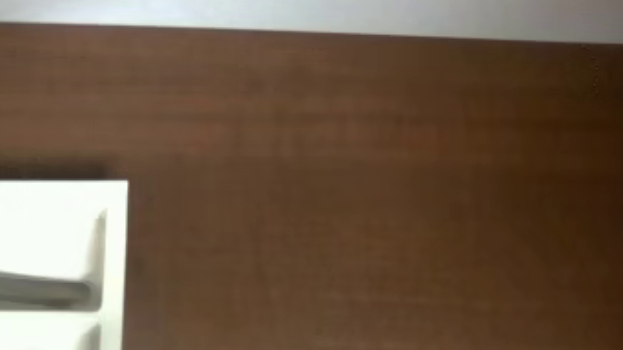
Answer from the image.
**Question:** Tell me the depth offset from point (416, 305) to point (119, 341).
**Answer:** -11.0 cm.

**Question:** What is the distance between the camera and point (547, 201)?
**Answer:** 62.5 cm.

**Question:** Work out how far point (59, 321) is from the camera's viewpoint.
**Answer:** 45.9 cm.

